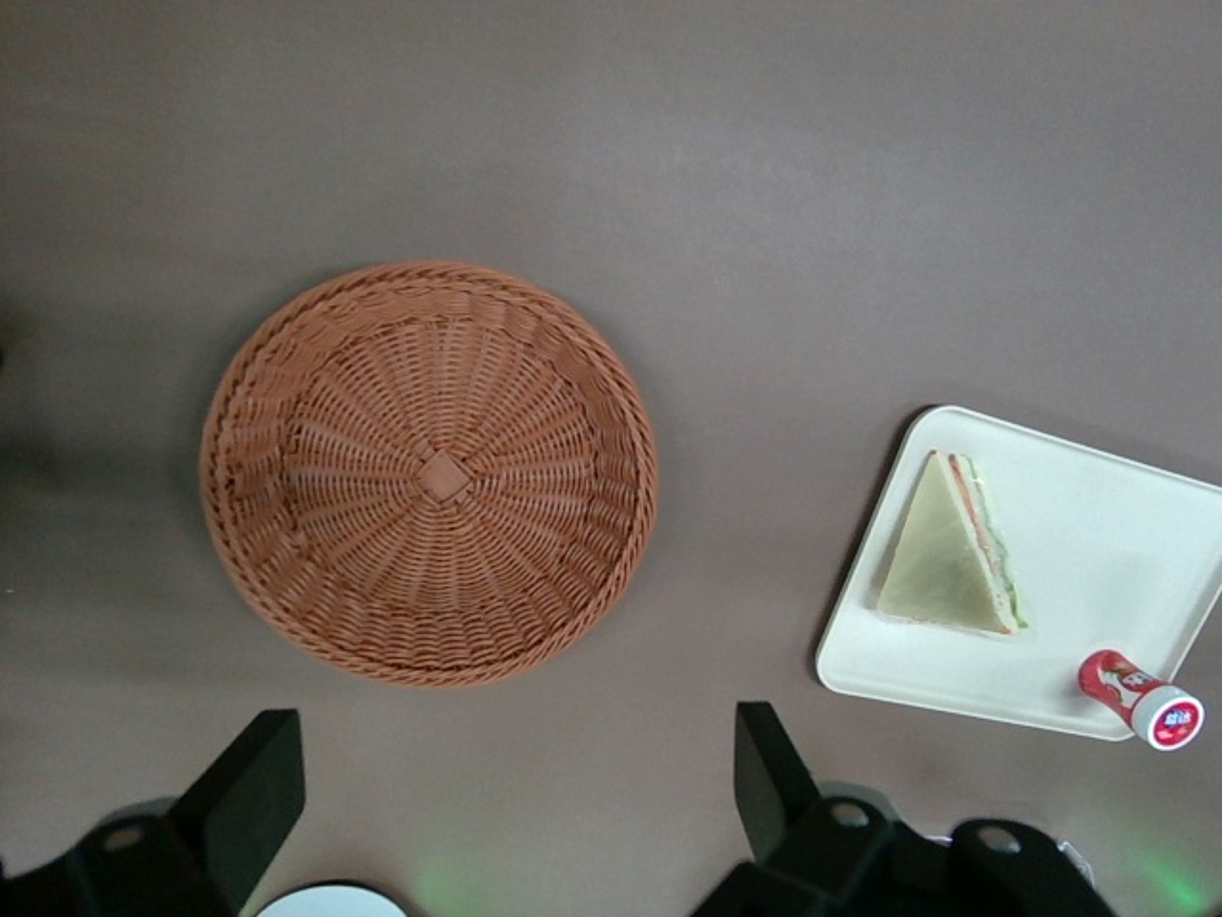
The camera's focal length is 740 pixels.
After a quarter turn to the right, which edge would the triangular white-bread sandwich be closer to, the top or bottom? bottom
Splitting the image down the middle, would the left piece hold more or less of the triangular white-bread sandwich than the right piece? less
